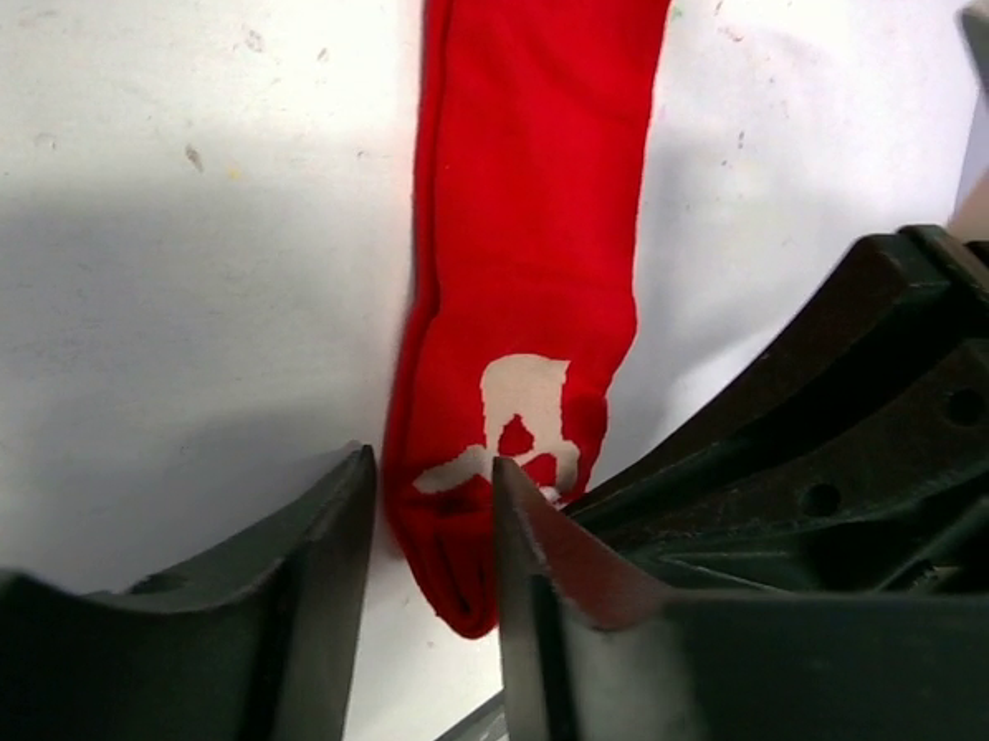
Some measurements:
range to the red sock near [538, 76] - 16.4 cm
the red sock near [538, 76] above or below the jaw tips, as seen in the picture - above
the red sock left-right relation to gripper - right
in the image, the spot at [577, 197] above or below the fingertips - above
